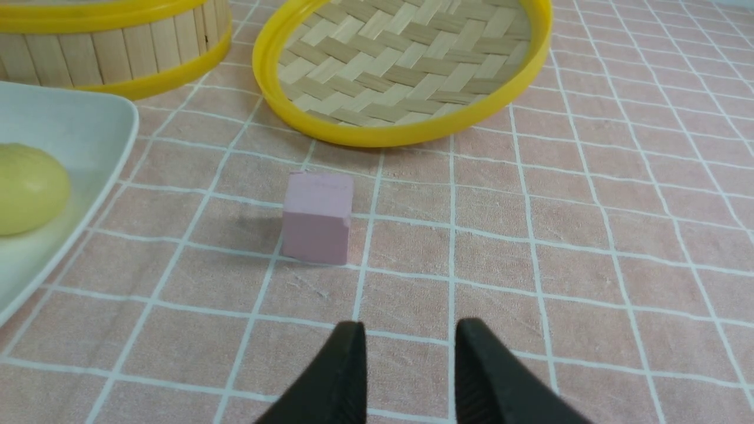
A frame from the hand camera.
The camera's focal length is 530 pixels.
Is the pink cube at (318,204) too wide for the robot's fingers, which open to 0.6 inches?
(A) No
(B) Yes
B
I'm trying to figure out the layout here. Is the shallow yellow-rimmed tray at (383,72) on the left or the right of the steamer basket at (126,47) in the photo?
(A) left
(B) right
B
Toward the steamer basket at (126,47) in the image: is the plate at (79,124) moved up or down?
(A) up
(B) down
A
